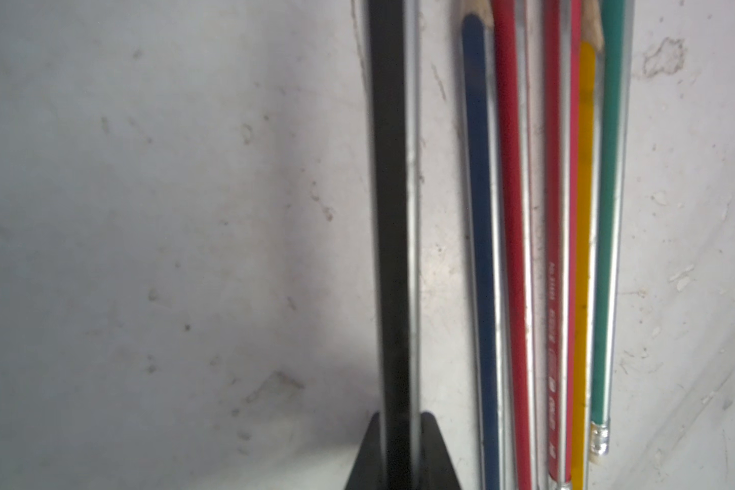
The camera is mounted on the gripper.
<question>Going by the picture from the wrist, should the gripper shift up or shift down to point at the coloured pencils at pixel 553,253?</question>
<answer>Up</answer>
<question>Can you confirm the coloured pencils at pixel 553,253 lies to the right of the end effector?</question>
<answer>Yes</answer>
<question>Is the gripper going to be short of the coloured pencils at pixel 553,253 even after moving 2 in in the direction it points?</question>
<answer>No</answer>
